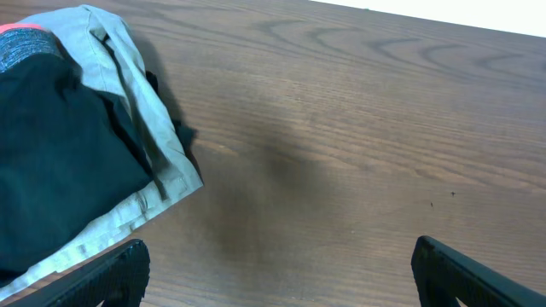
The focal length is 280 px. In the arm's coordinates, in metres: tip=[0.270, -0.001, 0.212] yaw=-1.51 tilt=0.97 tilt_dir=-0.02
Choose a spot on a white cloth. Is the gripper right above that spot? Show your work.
White cloth: at (90, 30)
Going straight down, the gripper lands at: (247, 288)
Offset right in the image ≈ -0.185 m
Offset up in the image ≈ 0.239 m
Image right, in the arm's axes = (cos(yaw), sin(yaw)) = (cos(-1.51), sin(-1.51)) = (0.061, -0.998)
Image up, in the arm's axes = (-sin(yaw), cos(yaw)) = (0.998, 0.061)
Move = offset right * image right + offset up * image up = -0.185 * (0.061, -0.998) + 0.239 * (0.998, 0.061) = (0.227, 0.199) m
Target = tip + move = (0.270, -0.001) + (0.227, 0.199) = (0.497, 0.198) m
Distance to move = sqrt(0.227^2 + 0.199^2) = 0.302 m
Lined up (within 0.02 m)? 0.302 >= 0.02, so no
